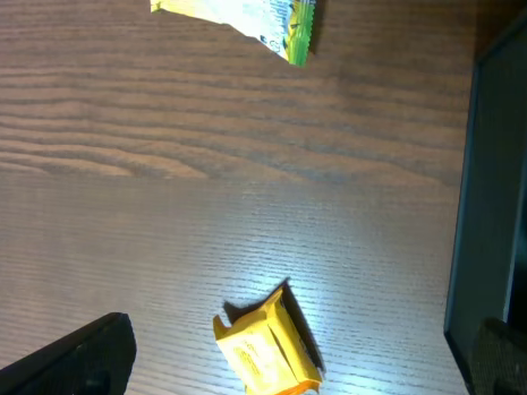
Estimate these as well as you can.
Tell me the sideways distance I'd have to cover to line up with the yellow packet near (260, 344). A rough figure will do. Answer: left 26 millimeters
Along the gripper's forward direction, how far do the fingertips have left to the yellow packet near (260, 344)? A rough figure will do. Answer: about 107 millimeters
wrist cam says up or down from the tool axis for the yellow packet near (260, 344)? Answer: down
